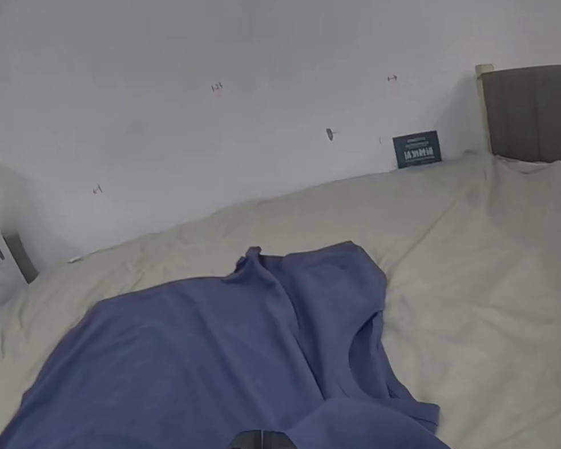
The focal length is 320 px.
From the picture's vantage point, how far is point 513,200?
1.871ft

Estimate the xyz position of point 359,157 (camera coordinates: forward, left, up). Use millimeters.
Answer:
(1177, -291, 254)

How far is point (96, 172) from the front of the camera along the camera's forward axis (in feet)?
4.104

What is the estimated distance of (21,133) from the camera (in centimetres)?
119.9

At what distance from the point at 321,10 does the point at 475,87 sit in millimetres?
623

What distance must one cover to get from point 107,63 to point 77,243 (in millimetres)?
838

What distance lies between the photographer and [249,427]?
27.5 centimetres

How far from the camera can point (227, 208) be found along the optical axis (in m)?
1.199

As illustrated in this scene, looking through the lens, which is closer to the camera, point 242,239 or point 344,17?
point 242,239

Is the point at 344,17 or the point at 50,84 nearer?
the point at 344,17

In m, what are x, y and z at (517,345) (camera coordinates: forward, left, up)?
(0.272, -0.257, -0.114)

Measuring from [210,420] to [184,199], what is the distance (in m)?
1.071

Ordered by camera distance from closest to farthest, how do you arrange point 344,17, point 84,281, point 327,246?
point 327,246, point 84,281, point 344,17

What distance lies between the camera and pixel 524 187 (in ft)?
1.977

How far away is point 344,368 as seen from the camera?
0.312 metres

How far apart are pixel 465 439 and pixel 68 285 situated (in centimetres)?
112.9

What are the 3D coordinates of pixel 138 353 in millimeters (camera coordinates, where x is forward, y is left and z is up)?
(439, 219, -192)

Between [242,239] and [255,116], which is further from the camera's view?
[255,116]

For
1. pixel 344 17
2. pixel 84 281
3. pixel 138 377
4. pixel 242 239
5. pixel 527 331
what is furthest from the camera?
pixel 344 17

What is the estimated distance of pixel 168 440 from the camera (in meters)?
0.275

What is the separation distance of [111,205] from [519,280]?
4.653ft

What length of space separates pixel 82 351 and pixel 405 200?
0.772 meters

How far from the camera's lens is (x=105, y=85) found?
44.66 inches
